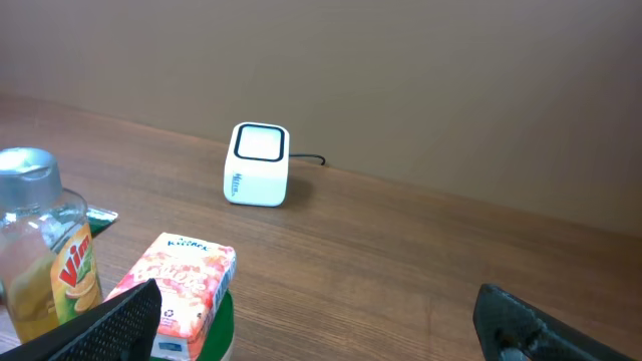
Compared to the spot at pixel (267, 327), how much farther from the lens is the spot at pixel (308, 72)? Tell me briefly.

Estimated 282 mm.

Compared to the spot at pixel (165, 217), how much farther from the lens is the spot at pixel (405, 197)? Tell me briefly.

Estimated 146 mm.

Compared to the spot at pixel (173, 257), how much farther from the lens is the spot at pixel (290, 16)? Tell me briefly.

Estimated 344 mm.

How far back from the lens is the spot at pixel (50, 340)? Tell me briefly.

61 mm or so.

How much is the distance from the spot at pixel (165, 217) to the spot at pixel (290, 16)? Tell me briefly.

That's roughly 378 mm.

